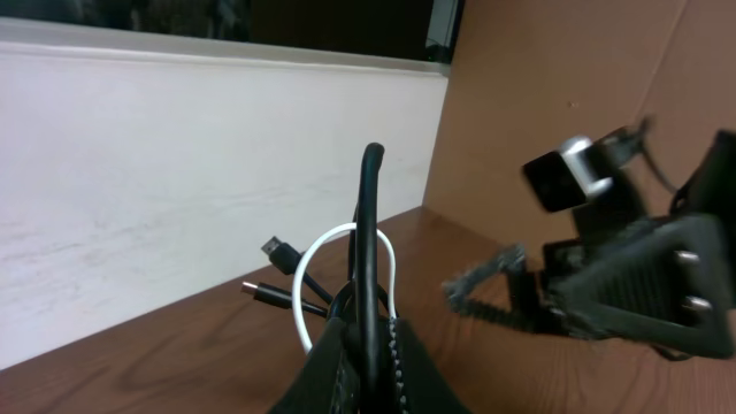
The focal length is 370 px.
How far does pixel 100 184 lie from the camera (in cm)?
43.6

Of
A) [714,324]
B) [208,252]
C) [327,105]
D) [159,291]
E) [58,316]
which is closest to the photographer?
[714,324]

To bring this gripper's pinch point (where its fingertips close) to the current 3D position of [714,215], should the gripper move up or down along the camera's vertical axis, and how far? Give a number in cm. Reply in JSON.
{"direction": "up", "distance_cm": 2.9}

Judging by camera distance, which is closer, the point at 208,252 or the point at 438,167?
the point at 208,252

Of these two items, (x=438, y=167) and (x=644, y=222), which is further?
(x=438, y=167)

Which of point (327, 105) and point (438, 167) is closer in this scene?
point (327, 105)

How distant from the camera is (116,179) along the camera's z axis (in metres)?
0.447

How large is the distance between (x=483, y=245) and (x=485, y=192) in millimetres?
132

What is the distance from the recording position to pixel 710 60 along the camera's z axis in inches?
24.39

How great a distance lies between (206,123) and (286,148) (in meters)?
0.148

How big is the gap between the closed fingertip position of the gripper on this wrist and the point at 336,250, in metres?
0.702

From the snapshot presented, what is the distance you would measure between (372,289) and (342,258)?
2.242 feet

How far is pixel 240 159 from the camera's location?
569 millimetres

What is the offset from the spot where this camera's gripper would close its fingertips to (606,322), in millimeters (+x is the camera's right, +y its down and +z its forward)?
(104, 17, 67)

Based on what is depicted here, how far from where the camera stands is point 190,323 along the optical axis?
541 mm

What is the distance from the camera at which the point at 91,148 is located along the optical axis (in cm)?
41.7

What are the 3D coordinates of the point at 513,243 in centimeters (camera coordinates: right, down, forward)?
(35.2, 8.7, 92.0)

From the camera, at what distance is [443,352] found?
1.892 feet

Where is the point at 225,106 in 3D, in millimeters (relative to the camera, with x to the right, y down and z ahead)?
(-202, -142, 520)

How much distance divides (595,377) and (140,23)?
824 millimetres

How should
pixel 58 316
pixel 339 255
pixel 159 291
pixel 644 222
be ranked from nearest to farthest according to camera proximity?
pixel 644 222
pixel 58 316
pixel 159 291
pixel 339 255

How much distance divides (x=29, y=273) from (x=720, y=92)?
102.6 cm

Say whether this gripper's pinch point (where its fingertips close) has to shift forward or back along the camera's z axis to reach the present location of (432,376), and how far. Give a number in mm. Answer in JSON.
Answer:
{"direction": "back", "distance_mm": 30}

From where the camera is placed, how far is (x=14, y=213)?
1.268ft

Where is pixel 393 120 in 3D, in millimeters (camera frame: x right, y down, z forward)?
(51, -193, 826)

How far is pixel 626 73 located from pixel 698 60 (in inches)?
3.99

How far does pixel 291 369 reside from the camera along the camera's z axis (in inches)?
19.76
